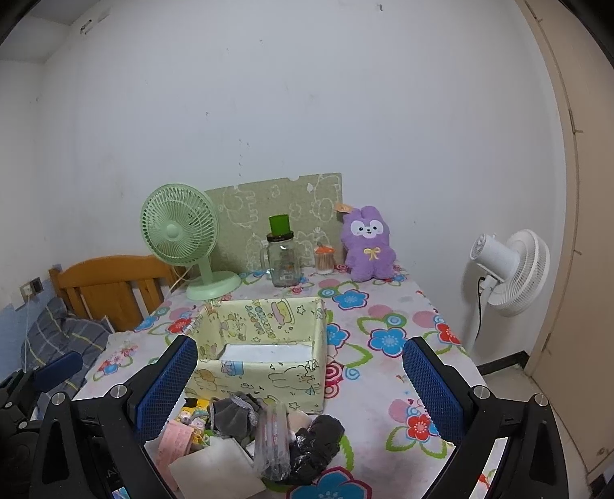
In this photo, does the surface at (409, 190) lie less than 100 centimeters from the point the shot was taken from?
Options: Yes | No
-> Yes
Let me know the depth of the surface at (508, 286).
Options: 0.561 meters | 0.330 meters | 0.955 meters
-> 0.561 meters
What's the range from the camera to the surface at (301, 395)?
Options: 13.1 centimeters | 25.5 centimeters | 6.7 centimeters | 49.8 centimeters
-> 25.5 centimeters
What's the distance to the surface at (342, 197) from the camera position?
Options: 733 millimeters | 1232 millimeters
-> 733 millimeters
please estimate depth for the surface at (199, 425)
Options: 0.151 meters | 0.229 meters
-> 0.229 meters
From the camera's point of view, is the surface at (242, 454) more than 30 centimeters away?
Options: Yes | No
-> No
